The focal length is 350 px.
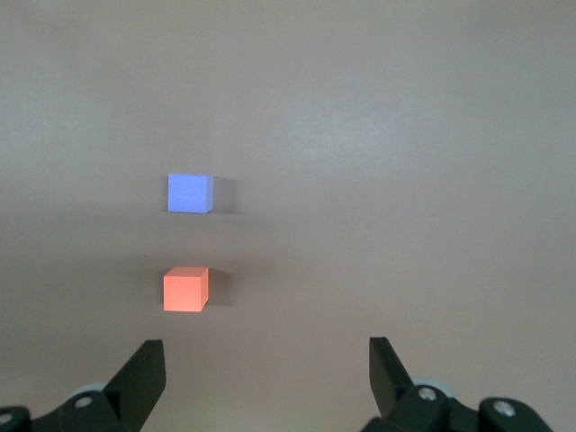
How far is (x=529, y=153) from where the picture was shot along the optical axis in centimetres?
61.2

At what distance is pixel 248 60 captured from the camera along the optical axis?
583mm

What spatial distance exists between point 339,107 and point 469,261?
0.37 m

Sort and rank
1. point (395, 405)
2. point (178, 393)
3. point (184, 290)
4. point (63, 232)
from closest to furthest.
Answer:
point (395, 405) < point (184, 290) < point (63, 232) < point (178, 393)

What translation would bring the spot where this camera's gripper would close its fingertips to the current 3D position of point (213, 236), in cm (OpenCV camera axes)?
(-12.7, -2.6, 46.3)

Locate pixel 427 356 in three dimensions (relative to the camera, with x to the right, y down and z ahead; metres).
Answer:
(0.263, 0.269, 0.666)

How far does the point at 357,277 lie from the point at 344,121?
280mm

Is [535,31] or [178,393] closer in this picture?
[535,31]

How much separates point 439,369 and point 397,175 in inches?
15.20

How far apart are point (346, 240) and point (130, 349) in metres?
0.46

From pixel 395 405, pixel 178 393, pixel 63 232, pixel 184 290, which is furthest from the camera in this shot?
pixel 178 393

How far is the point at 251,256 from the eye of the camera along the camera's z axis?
2.077 ft

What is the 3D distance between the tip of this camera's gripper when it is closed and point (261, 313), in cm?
50.3

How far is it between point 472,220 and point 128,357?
692mm

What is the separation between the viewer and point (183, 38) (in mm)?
576

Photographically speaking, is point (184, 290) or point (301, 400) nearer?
point (184, 290)

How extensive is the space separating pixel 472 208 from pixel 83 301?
2.409 ft

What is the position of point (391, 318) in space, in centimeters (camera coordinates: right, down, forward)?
(19.1, 19.0, 65.4)

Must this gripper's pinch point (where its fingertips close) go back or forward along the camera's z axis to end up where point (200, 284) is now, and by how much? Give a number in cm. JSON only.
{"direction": "forward", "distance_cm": 41.5}

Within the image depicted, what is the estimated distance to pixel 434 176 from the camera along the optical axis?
0.62 metres

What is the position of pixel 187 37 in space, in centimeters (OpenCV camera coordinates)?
(-17.1, -30.0, 57.6)

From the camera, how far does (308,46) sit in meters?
0.58

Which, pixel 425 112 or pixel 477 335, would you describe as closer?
pixel 425 112

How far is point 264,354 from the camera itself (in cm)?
66.2

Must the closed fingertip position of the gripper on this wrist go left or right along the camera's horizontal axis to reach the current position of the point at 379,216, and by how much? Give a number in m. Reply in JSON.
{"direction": "right", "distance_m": 0.171}

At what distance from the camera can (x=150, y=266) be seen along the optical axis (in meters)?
0.63

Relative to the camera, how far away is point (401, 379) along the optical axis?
115mm
